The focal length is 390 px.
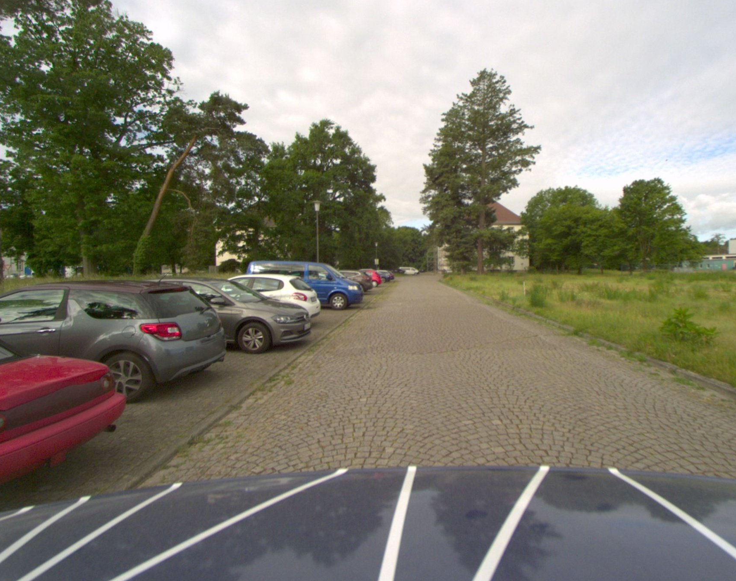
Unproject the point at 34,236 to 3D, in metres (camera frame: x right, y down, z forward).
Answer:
(-45.99, -7.71, 60.50)

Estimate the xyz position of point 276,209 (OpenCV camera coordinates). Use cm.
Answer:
(-1252, -1159, 5694)

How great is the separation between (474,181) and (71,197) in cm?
4282

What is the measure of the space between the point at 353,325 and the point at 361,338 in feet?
9.44

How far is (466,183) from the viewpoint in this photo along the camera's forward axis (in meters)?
50.9

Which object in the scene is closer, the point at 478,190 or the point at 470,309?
the point at 470,309

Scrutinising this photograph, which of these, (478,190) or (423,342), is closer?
(423,342)

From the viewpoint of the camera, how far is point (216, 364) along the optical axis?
238 inches

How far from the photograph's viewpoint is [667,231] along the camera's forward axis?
124 ft

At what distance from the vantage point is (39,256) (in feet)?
195

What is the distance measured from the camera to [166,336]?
5.21 metres

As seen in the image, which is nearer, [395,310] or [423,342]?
[423,342]

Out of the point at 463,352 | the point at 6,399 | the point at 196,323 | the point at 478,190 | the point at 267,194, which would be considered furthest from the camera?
the point at 267,194

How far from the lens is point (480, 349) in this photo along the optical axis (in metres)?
7.93

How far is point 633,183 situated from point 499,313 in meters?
39.3

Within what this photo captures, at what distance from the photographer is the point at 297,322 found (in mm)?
8219

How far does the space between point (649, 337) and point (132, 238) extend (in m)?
44.1

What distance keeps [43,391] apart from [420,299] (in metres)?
18.2

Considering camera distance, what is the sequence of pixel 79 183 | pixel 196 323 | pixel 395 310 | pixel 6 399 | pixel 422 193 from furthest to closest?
1. pixel 422 193
2. pixel 79 183
3. pixel 395 310
4. pixel 196 323
5. pixel 6 399

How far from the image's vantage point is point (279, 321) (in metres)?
7.91

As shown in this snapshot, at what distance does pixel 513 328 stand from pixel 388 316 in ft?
15.2

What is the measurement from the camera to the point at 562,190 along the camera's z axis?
237 feet

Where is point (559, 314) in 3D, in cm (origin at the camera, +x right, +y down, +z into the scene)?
(602, 76, 1165)
